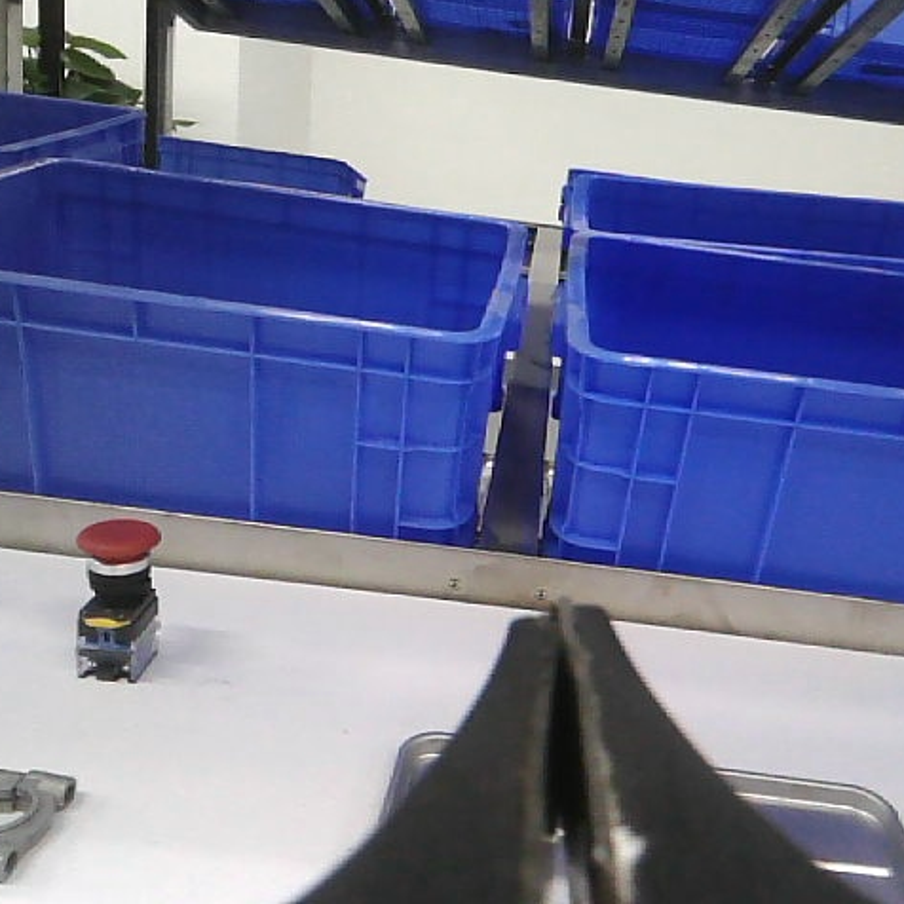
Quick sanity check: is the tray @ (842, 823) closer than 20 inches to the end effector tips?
yep
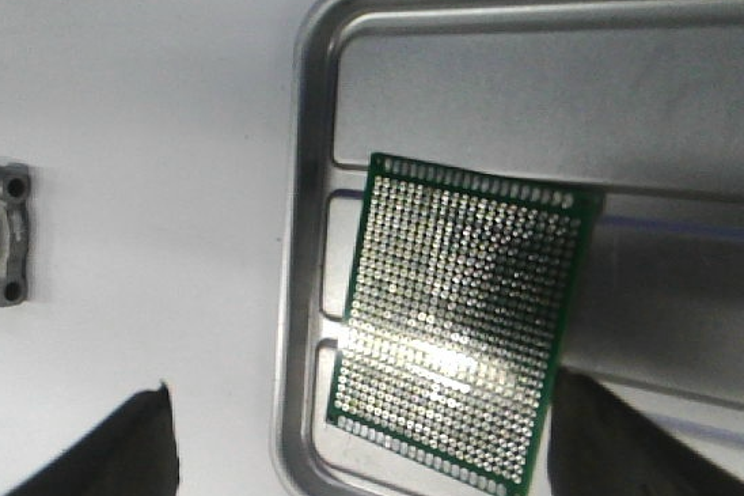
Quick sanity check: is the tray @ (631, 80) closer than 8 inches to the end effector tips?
yep
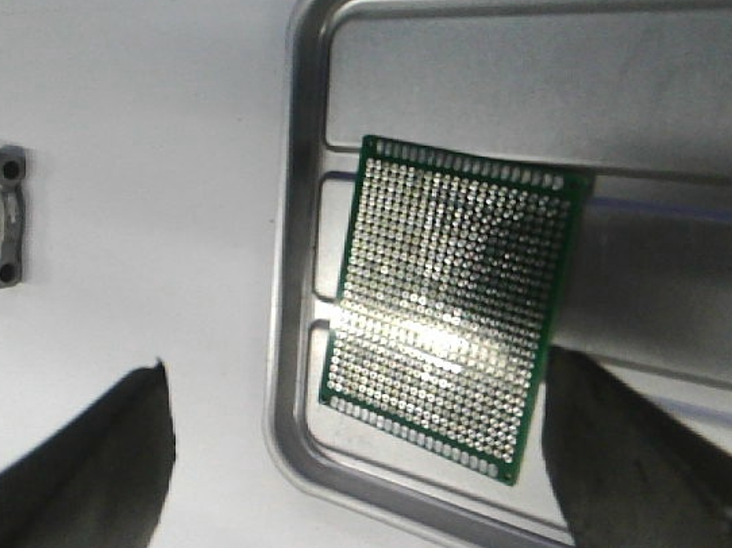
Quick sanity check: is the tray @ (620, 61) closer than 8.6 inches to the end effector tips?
yep
